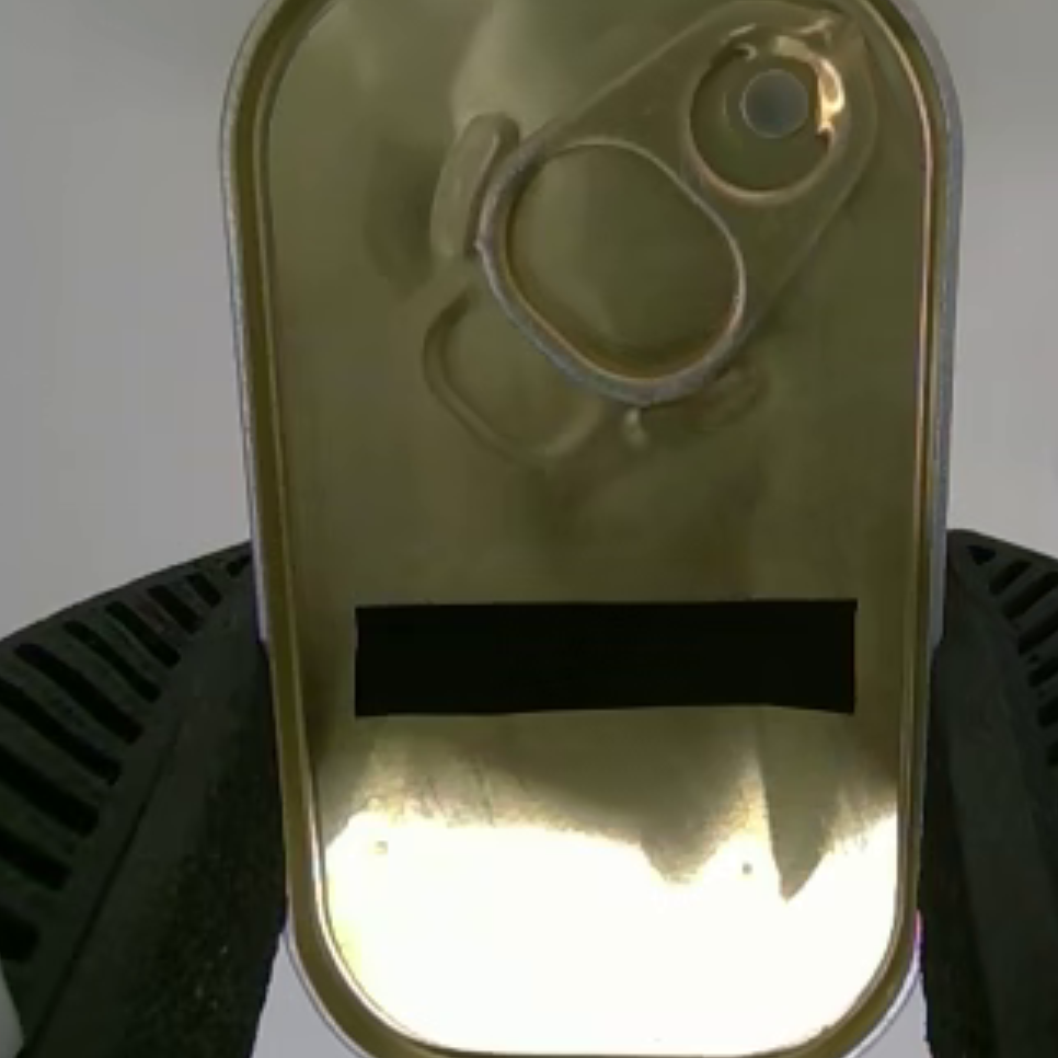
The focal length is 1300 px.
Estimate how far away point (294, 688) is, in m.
0.101
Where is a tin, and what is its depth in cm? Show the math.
Position in the image: (609, 504)
Opposite edges: (254, 507), (944, 507)
Size in pixels = 944 − 254 = 690 px
True size ≈ 5.3 cm
Depth = focal length × true size / size in pixels = 1300 × 5.3 / 690 = 10.0 cm
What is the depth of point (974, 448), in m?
0.244
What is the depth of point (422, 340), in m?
0.096
